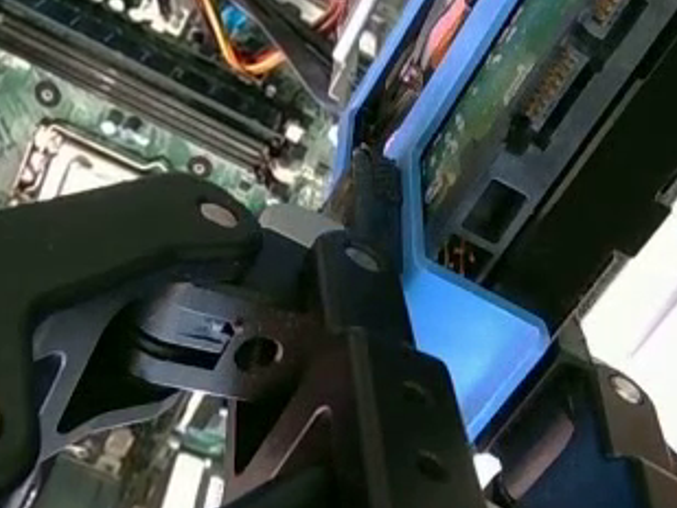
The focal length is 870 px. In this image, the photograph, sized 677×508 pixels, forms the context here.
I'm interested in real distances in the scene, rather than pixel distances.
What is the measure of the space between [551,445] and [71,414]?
0.065m

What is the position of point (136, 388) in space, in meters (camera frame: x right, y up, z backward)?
(-0.024, -0.016, -0.105)

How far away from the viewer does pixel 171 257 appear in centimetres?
9.8

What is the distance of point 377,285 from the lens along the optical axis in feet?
0.369

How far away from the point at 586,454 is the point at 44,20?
330 mm

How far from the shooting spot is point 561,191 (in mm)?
130

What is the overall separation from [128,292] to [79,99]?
33.8cm

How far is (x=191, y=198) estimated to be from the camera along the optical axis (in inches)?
4.34

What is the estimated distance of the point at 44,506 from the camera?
0.432 metres

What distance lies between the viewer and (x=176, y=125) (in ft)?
1.324

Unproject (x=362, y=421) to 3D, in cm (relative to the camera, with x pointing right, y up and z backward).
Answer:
(0.2, -1.6, -8.2)

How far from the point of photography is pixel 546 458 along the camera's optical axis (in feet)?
0.396

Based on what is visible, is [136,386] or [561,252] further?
[561,252]

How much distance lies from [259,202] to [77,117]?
3.64 inches

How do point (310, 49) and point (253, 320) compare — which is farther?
point (310, 49)

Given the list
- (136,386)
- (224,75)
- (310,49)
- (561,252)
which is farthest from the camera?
(224,75)

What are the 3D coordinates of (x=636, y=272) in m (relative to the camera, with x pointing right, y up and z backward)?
(0.159, -0.010, -0.456)

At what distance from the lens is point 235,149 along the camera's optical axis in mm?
406

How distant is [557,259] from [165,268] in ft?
0.212

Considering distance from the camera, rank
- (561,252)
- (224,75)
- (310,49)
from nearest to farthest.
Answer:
(561,252) < (310,49) < (224,75)

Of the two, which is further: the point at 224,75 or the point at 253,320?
the point at 224,75

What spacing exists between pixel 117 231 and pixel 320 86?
0.783 feet

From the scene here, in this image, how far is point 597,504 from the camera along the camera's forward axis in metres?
0.100
